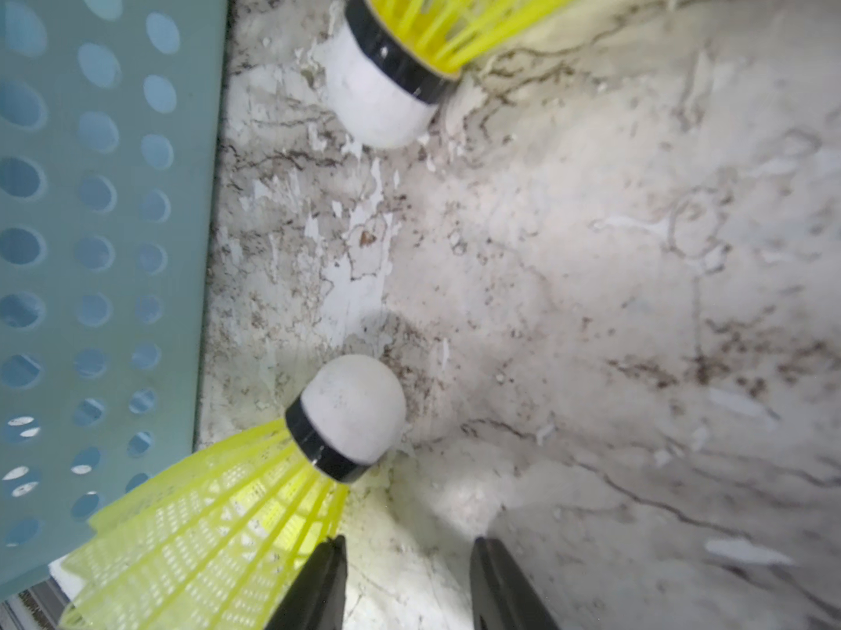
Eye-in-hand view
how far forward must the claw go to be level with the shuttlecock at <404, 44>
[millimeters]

26

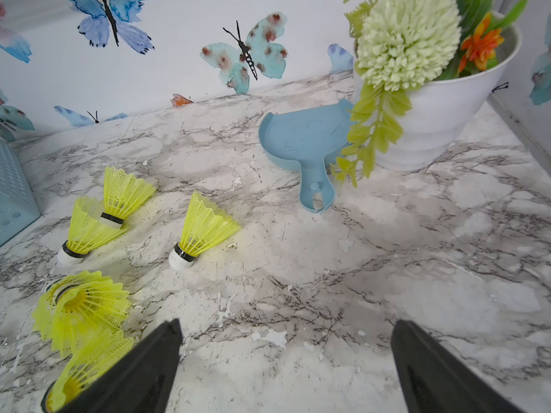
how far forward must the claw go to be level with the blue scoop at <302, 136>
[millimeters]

280

